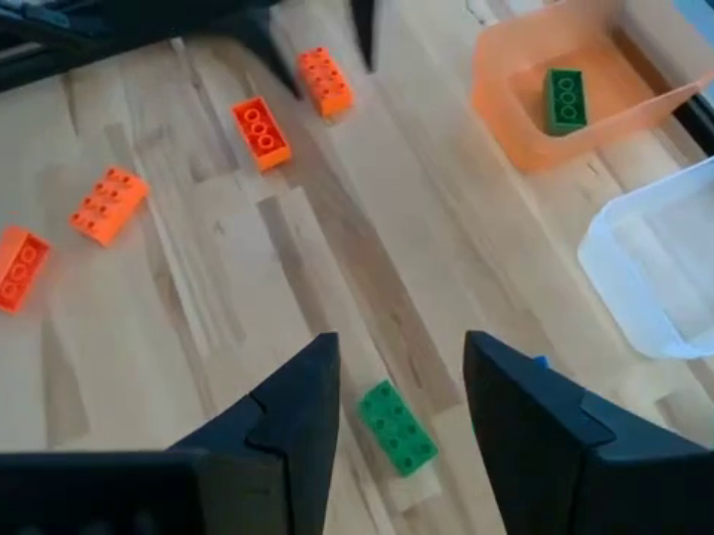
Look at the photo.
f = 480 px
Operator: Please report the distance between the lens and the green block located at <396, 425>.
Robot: 34.9 cm, roughly.
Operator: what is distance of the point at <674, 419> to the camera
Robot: Estimated at 36.8 cm.
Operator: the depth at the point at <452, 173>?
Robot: Its depth is about 44.2 cm.
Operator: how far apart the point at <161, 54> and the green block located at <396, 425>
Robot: Looks like 42.7 cm.
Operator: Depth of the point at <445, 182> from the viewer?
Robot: Depth: 43.9 cm.
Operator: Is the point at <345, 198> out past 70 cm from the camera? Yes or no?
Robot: no
